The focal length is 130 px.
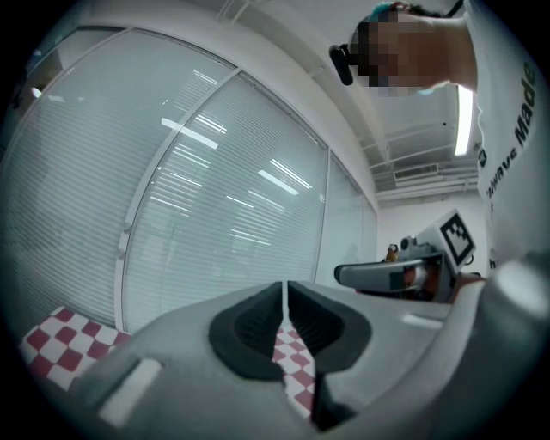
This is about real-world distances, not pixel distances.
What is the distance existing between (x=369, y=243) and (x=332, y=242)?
1296 millimetres

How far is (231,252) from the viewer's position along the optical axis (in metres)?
0.56

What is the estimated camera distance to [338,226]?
46.77 inches

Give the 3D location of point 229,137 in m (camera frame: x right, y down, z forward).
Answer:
(-0.264, -0.422, 0.589)

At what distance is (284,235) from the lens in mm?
768

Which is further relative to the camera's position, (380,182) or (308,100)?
(380,182)

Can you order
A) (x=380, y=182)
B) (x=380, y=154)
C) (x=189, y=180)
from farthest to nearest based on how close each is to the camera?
(x=380, y=182), (x=380, y=154), (x=189, y=180)

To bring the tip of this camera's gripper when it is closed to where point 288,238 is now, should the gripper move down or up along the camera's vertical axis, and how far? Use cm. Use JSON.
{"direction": "down", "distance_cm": 6.9}

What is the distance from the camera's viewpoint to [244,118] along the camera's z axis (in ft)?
2.13

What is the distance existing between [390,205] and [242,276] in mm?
3368

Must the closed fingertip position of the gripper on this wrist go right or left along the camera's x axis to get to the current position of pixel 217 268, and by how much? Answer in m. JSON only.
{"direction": "left", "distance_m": 0.283}

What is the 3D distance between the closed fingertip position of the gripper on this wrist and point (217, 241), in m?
0.51

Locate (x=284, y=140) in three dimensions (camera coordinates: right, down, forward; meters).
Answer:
(0.026, -0.557, 0.842)

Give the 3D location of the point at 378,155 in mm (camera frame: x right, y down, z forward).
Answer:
(2057, -1330, 2173)

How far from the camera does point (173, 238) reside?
0.42m

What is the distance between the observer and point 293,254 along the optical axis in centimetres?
79.7

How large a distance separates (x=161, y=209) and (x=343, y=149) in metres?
1.86

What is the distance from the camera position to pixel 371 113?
1.38 meters

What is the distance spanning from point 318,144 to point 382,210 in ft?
8.24

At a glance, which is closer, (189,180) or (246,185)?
(189,180)

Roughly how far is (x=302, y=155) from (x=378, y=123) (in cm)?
181.4

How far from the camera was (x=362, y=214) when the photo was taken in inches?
67.68

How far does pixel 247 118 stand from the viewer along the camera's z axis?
66.2cm

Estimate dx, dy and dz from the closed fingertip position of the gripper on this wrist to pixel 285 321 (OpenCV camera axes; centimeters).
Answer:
(2.6, 60.3, 58.2)

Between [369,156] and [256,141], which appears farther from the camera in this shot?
[369,156]

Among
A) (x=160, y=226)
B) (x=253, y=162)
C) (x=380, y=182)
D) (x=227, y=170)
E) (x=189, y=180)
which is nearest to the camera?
(x=160, y=226)

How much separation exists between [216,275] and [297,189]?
2.316 ft
